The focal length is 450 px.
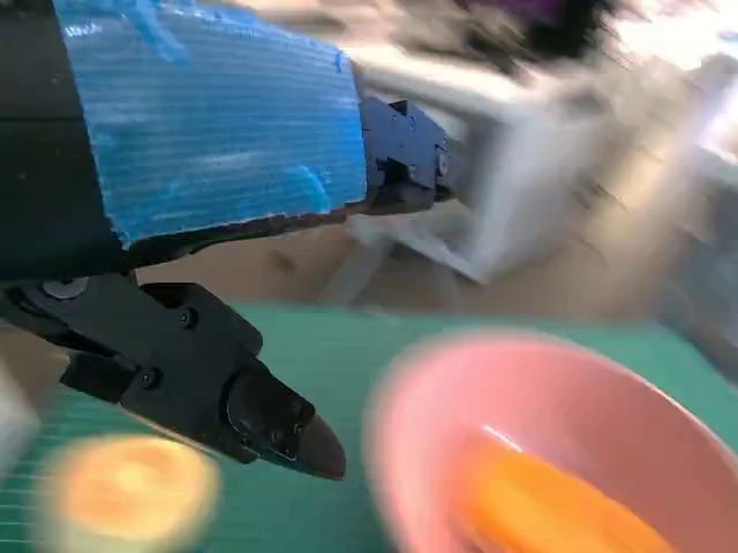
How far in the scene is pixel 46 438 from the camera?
0.308 m

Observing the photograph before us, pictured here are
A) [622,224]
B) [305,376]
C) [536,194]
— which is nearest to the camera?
[305,376]

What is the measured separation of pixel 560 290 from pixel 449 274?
0.434 m

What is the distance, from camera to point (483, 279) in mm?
1672

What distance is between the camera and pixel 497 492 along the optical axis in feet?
0.908

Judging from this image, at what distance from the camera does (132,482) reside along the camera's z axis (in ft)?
0.828

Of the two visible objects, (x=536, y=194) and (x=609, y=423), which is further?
(x=536, y=194)

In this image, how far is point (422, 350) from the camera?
423 mm

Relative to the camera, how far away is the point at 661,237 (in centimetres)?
219.6

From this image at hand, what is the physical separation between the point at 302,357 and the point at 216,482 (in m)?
0.128

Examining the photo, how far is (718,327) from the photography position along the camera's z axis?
3.147 ft

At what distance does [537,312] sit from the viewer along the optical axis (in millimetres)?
1588

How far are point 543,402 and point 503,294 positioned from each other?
1374mm

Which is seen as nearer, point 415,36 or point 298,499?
point 298,499

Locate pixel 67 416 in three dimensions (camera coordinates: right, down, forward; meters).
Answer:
(-0.217, 0.099, 0.324)

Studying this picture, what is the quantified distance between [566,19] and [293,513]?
1814mm

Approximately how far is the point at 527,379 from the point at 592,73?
1.641m

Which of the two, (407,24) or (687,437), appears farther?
(407,24)

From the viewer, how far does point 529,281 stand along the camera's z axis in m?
1.748

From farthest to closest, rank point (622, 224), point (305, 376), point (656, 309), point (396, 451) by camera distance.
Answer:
point (622, 224) > point (656, 309) > point (305, 376) > point (396, 451)

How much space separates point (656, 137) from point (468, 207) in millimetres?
2214

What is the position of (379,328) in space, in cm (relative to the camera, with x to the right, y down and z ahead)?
(1.2, 4.8, 44.2)

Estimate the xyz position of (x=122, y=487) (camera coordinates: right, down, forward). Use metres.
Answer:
(-0.136, 0.116, 0.250)
